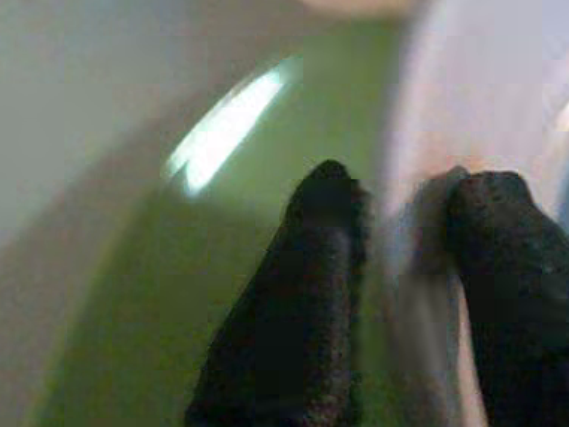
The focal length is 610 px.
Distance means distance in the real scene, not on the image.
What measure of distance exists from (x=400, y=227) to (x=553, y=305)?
0.078 feet

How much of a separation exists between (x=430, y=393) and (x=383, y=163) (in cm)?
3.1

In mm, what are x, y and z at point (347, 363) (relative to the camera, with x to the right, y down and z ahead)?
(7, 16, 64)

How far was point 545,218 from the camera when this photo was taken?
77 millimetres

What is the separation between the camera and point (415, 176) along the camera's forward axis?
8.4 centimetres

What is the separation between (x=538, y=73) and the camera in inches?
4.37

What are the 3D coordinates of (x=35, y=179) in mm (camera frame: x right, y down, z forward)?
(-51, -7, 128)

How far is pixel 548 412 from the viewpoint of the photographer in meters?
0.060

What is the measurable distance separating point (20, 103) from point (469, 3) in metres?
0.101

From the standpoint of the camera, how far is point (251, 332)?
67 mm

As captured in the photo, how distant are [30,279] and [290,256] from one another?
64mm

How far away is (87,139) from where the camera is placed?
5.39 inches

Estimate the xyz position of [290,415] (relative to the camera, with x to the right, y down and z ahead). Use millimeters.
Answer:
(1, 19, 59)

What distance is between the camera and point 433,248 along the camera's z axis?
0.087m

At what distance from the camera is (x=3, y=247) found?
0.390 ft

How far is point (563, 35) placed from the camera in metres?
0.111

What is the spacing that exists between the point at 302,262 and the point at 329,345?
0.012 m
